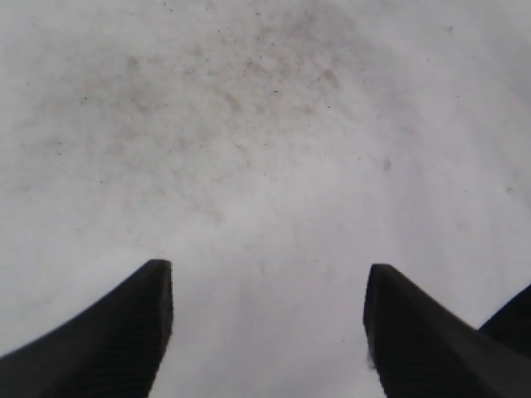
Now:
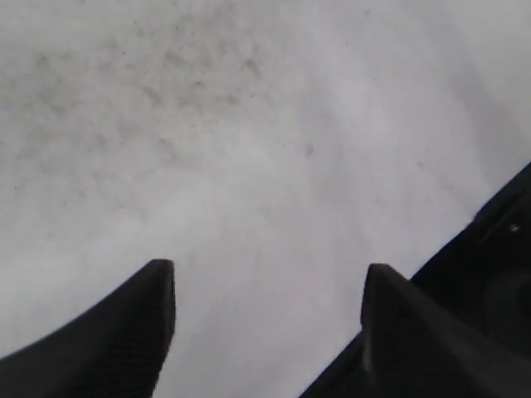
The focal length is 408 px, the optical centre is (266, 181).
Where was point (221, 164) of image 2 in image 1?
[296, 173]
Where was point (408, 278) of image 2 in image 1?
[492, 310]
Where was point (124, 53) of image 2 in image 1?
[208, 60]
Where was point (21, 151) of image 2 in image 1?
[109, 147]
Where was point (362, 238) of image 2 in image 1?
[442, 262]
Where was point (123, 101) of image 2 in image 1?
[204, 106]
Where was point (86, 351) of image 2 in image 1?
on the gripper
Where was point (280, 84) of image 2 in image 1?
[358, 96]
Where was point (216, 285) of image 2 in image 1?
[286, 297]
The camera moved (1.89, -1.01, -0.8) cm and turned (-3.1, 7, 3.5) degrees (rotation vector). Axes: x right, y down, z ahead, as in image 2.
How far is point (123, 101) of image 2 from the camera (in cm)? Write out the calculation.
Same point in image 1: (204, 106)
Lens distortion: small
Without the rotation = (204, 106) rotated by (3.1, -7, -3.5) degrees = (145, 86)
Disparity in x = 145 - 123 = 22 px
Pixels from centre = 145 - 266 = -121 px
Depth = (focal length · move right - pixels from centre · move ahead) / disparity = (408 · 1.89 - (-121) · (-0.8)) / 22 = (771.12 - 96.8) / 22 = 674.32 / 22 = 30.7 cm
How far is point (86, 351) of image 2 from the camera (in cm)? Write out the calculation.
Same point in image 1: it moves with the camera, so can't triangulate
Depth by eye ≈ 7.0 cm
